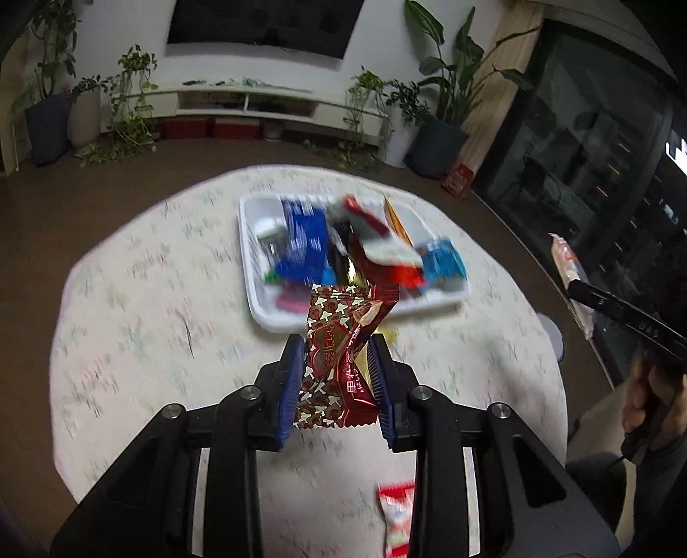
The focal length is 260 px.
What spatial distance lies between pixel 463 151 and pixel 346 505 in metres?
2.938

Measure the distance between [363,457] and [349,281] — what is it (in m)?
0.184

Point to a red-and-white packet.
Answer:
(397, 514)

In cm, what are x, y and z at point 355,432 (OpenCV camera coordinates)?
(1.9, 14.5, 22.0)

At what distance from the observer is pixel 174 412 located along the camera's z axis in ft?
0.198

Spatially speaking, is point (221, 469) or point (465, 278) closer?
point (221, 469)

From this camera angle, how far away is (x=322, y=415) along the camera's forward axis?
0.105m

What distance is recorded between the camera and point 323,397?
0.356 feet

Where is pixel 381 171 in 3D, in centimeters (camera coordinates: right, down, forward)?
(40.2, -91.3, 215.6)

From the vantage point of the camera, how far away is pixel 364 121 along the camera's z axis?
195.3cm

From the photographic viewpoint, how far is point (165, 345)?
8.56 inches

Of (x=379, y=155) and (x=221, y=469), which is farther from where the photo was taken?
(x=379, y=155)

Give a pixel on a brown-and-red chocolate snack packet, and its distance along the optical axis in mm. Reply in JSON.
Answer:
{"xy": [338, 351], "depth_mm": 118}

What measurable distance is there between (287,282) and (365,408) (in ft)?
0.694

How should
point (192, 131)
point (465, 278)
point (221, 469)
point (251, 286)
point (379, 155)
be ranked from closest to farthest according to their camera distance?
point (221, 469), point (251, 286), point (465, 278), point (192, 131), point (379, 155)

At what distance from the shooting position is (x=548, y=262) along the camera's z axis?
2.050 meters

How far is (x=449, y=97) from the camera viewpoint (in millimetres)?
1874

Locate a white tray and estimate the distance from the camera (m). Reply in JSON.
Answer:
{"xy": [256, 309], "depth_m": 0.244}

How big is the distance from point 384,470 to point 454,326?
231mm

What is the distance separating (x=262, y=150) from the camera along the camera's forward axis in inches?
73.76
